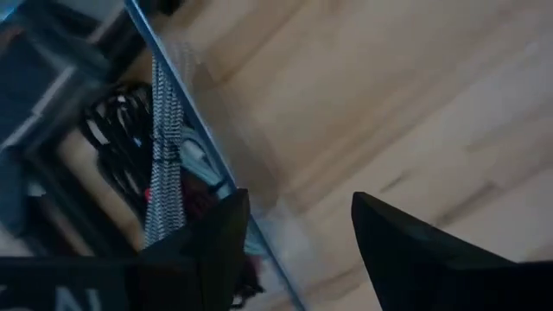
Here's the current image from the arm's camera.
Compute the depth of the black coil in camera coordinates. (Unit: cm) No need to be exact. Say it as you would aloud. Twenty-one centimetres.
